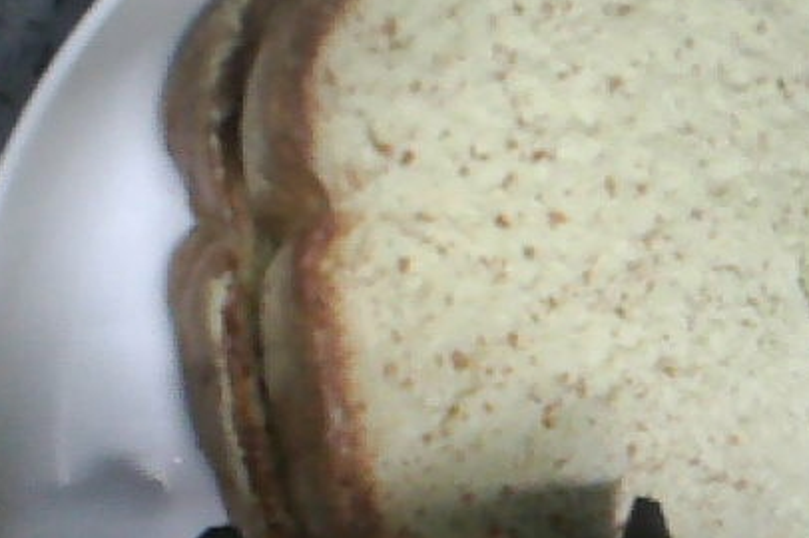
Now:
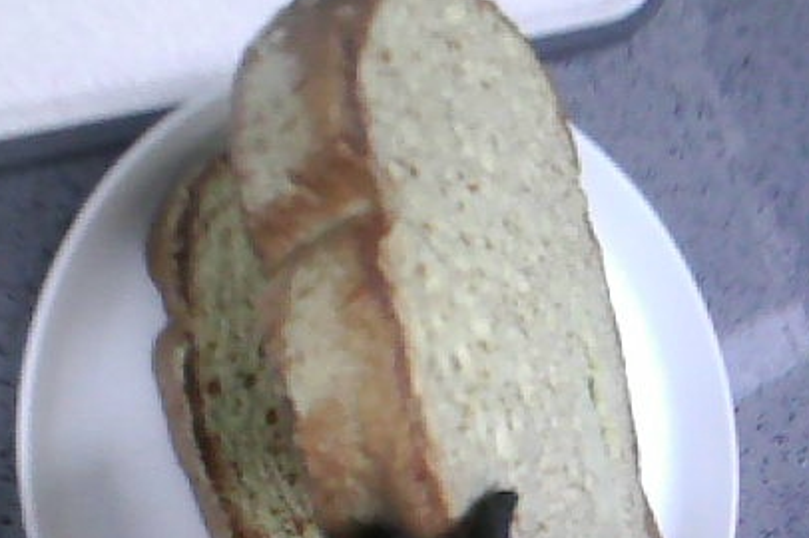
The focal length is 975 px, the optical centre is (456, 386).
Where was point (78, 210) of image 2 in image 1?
[57, 31]
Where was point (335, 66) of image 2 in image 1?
moved
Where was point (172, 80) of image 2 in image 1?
out of view
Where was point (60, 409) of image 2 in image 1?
[16, 368]
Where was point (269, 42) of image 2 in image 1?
moved
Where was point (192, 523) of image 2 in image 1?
out of view
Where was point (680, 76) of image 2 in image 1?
out of view
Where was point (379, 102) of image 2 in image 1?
moved
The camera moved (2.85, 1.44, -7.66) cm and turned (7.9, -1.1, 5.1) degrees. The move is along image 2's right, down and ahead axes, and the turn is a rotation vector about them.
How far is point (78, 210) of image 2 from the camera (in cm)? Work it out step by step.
In image 1: (57, 31)
Lens distortion: small
With the camera's turn undone = (57, 31) rotated by (-7.9, 1.1, -5.1) degrees = (70, 213)
Parallax in x = 70 - 78 = -8 px, too small to triangulate
Estimated depth: about 21.4 cm
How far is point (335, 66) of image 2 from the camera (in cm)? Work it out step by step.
In image 1: it moved, so can't triangulate
Estimated depth: about 12.1 cm
